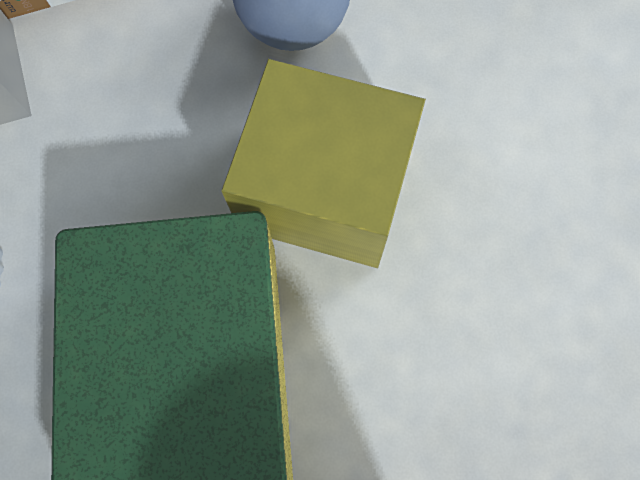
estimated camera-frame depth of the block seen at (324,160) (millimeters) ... 195
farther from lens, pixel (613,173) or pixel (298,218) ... pixel (613,173)
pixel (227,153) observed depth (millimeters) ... 239
